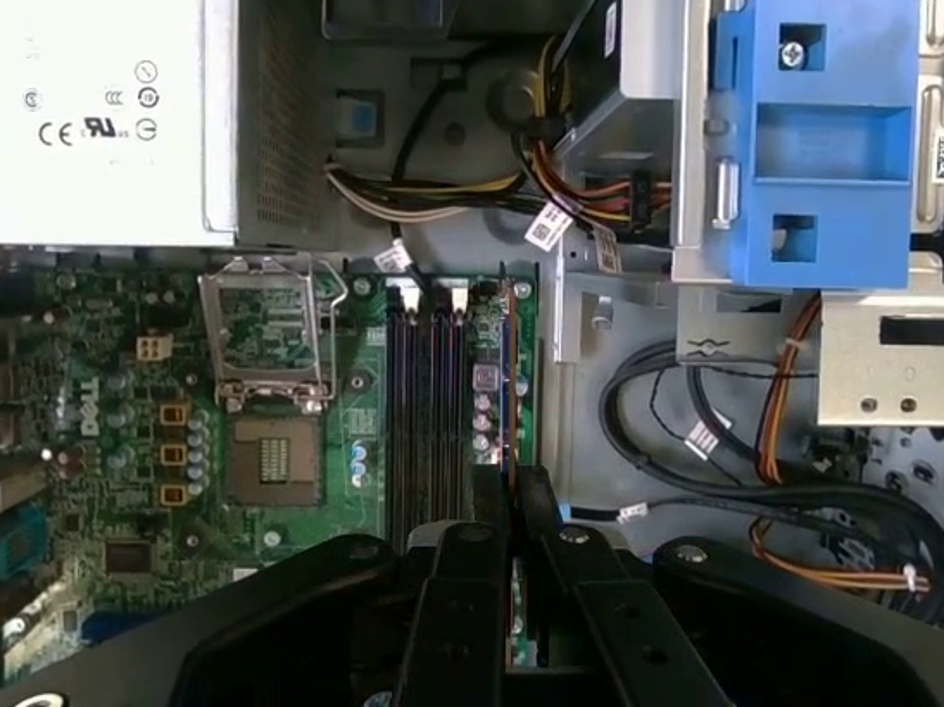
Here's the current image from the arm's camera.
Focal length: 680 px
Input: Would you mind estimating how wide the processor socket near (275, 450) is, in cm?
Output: Around 4.2 cm across.
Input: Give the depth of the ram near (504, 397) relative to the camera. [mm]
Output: The camera is 307 mm from the ram near (504, 397).
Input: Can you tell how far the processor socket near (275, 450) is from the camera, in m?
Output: 0.311 m.
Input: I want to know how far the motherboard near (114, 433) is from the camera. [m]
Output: Looks like 0.309 m.
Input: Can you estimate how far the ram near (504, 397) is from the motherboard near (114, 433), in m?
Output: My estimate is 0.178 m.
